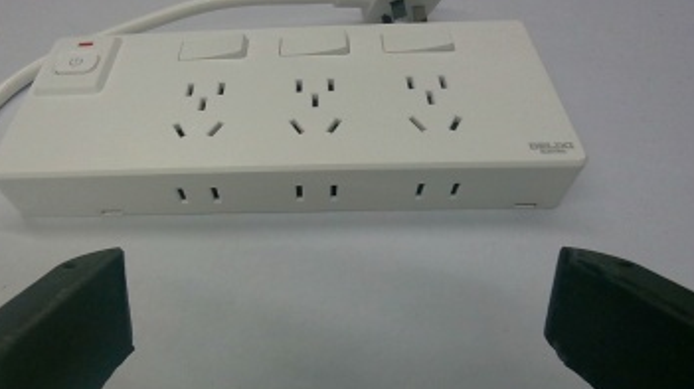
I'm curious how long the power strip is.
212 millimeters

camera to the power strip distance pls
160 millimeters

